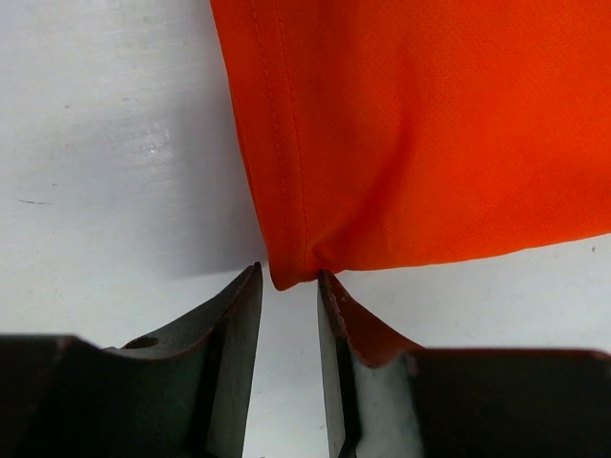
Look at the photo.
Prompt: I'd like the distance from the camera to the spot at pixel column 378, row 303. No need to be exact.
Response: Roughly 7 inches.

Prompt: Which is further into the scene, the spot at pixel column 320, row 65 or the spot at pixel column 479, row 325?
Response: The spot at pixel column 479, row 325, by depth.

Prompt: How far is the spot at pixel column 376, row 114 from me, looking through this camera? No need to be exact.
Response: 5 inches from the camera.

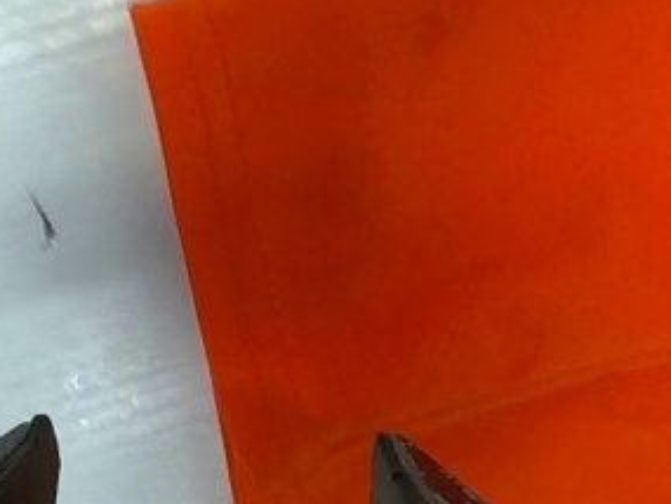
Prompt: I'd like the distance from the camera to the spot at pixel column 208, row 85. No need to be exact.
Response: Roughly 8 inches.

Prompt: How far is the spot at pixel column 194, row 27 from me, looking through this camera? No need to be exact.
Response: 8 inches from the camera.

